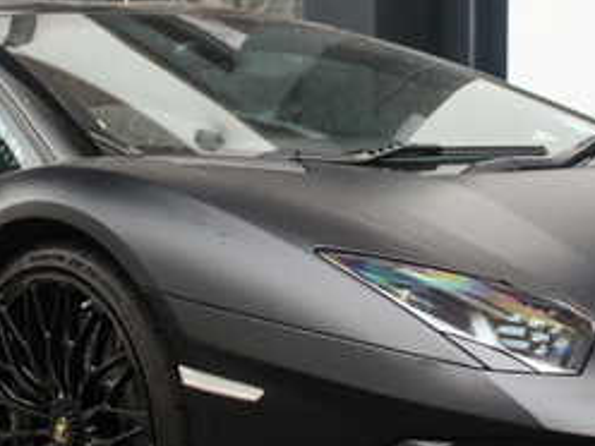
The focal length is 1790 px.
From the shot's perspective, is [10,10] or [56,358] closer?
[56,358]

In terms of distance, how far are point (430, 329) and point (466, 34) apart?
467cm

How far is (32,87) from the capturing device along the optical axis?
3516 millimetres

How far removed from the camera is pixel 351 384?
272 cm

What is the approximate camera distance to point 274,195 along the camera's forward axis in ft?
9.92

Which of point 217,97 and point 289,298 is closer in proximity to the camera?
point 289,298

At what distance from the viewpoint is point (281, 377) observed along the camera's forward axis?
2.79 meters

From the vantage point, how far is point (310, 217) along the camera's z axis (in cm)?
294

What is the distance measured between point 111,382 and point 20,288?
0.95 ft

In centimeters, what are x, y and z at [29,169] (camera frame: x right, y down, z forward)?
(-50, -10, 333)

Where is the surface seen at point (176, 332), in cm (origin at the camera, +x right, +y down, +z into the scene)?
(-20, 18, 293)

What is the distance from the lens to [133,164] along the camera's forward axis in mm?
3225

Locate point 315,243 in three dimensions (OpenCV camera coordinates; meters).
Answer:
(0.03, 0.03, 2.87)

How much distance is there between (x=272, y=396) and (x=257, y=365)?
0.05m

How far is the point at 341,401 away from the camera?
273cm

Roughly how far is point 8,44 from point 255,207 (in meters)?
0.95

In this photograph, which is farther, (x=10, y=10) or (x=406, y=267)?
(x=10, y=10)

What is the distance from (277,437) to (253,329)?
0.57ft

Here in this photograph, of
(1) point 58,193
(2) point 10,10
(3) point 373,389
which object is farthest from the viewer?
(2) point 10,10

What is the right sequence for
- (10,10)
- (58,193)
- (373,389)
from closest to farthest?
(373,389) → (58,193) → (10,10)

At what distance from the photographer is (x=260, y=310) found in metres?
2.84

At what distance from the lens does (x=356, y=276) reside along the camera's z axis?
9.20ft

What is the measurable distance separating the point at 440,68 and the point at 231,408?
5.12 ft
